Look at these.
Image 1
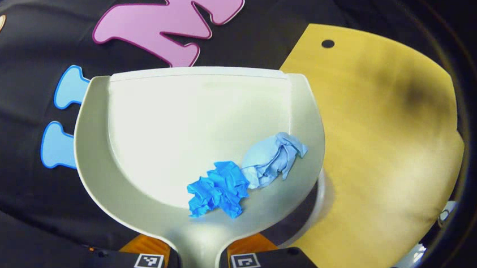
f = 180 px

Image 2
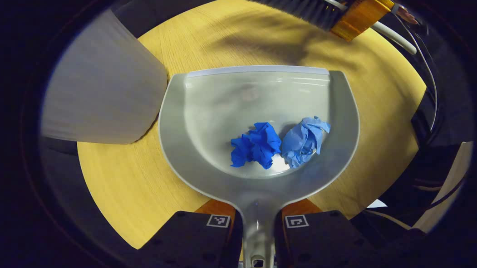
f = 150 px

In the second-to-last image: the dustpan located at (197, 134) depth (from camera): 13.1 cm
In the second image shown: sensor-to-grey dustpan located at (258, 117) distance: 13.9 cm
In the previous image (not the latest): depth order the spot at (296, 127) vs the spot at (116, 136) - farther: the spot at (296, 127)
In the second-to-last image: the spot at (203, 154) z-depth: 13.1 cm
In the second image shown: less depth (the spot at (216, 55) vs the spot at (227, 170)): the spot at (227, 170)
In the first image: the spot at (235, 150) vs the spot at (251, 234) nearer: the spot at (251, 234)
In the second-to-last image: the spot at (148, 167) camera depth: 11.9 cm
